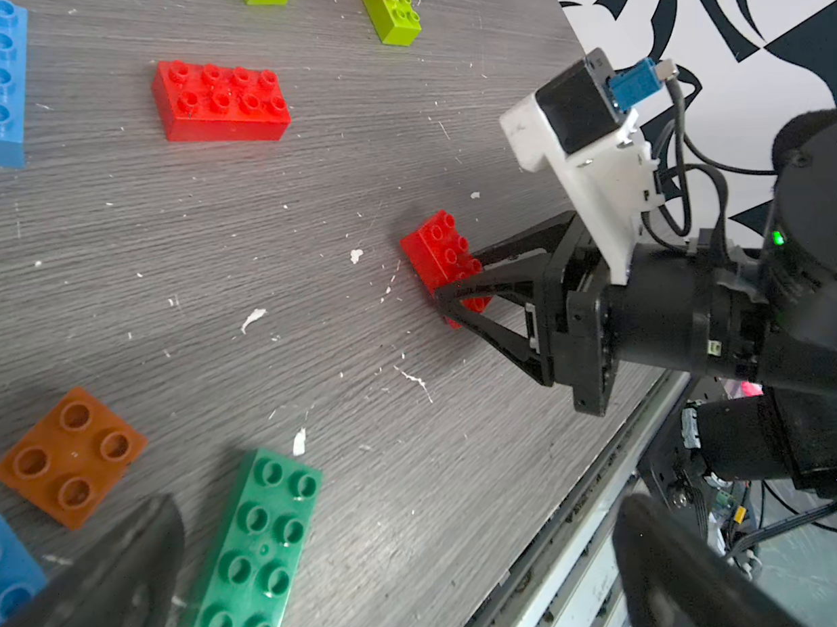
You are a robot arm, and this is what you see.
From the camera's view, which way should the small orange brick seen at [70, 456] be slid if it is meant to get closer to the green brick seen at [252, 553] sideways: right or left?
Right
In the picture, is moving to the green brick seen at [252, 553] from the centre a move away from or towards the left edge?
Towards
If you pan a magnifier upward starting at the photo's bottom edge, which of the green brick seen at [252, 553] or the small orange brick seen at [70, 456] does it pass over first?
The green brick
